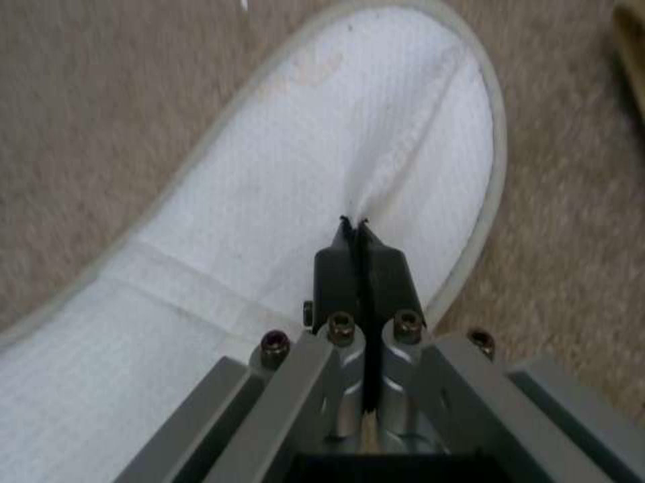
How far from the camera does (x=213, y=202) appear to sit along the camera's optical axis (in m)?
0.152

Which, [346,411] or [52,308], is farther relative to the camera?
[52,308]

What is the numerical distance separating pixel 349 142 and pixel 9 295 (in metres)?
0.167

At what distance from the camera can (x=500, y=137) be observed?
151 mm

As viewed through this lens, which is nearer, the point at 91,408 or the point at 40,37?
the point at 91,408

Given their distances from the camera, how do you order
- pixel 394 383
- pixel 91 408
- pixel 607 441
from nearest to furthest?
pixel 607 441, pixel 394 383, pixel 91 408

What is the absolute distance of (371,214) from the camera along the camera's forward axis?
14.6 centimetres

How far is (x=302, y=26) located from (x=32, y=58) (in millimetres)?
146

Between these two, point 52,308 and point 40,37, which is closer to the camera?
point 52,308

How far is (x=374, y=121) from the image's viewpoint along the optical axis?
0.152 m

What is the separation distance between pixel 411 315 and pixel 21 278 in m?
0.177

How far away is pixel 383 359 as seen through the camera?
0.091m

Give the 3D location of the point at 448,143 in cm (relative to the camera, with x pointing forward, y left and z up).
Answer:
(15.0, -5.7, 3.4)

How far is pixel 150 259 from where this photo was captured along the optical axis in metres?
0.149

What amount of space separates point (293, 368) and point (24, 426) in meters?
0.132

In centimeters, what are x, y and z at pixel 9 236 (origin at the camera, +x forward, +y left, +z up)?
(15.7, 15.2, 0.2)

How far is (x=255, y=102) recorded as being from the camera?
0.535ft

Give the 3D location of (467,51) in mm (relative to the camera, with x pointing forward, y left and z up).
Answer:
(157, -69, 69)

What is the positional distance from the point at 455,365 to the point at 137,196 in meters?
0.153

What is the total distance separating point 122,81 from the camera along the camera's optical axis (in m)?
0.173

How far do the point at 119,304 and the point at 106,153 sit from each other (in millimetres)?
61

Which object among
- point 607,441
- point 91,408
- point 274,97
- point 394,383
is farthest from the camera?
point 274,97

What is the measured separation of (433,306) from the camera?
140 mm
